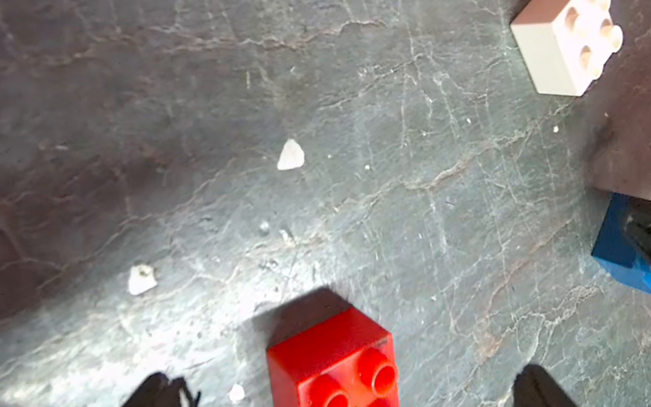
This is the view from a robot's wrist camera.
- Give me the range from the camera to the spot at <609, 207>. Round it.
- Approximately 25 centimetres.
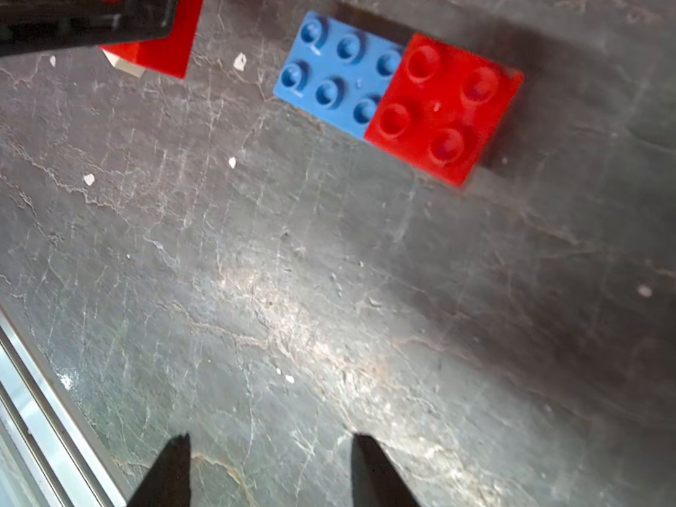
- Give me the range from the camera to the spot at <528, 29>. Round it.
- Approximately 15 centimetres.
